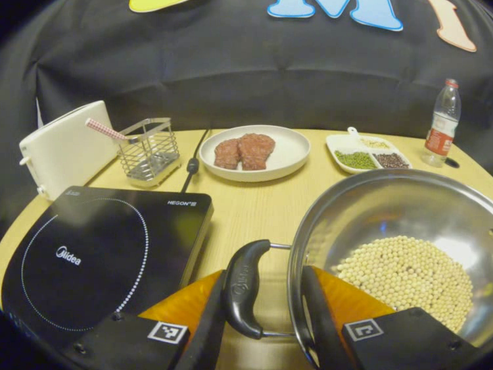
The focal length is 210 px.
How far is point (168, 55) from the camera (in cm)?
42.7
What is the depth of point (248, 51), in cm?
42.3
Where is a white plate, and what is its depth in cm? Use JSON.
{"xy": [290, 155], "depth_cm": 41.3}
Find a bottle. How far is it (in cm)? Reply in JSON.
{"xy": [433, 160], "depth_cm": 35.5}
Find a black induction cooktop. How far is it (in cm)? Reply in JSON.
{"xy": [106, 255], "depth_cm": 15.5}
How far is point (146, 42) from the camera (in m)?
0.393
